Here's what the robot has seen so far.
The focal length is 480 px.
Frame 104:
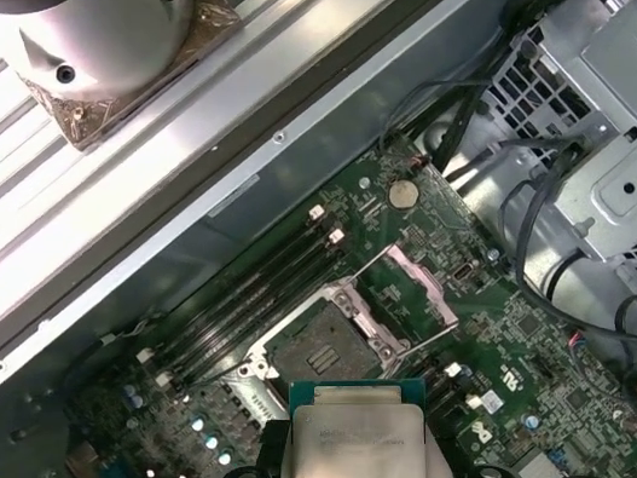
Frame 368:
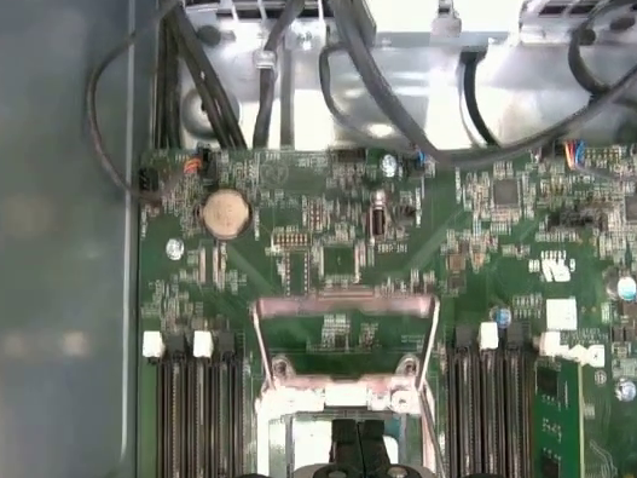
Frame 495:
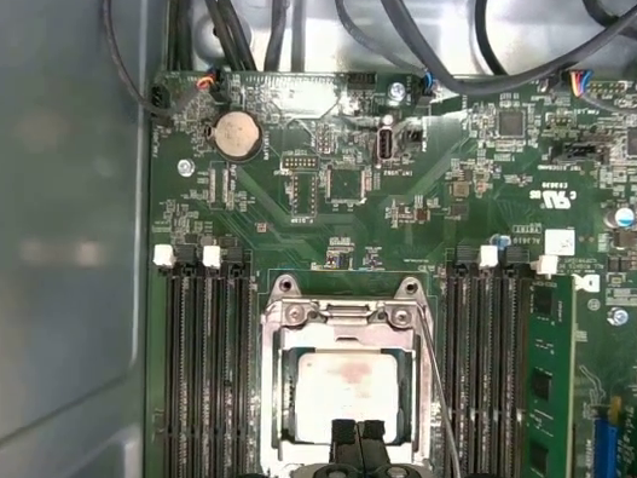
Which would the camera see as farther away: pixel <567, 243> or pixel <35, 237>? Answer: My answer is pixel <567, 243>.
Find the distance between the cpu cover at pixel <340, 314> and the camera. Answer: Approximately 20.7 cm.
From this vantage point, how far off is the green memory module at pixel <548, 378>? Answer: 18.6 cm from the camera.
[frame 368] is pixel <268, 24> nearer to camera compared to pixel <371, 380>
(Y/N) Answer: N.
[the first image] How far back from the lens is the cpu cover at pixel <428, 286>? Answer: Approximately 32.1 cm.
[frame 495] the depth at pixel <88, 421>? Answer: It's roughly 17.2 cm from the lens.
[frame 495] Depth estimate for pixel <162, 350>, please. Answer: Approximately 21.5 cm.
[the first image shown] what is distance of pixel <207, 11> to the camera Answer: Roughly 36.7 cm from the viewpoint.
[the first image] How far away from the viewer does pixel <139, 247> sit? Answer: That's 18.5 cm.
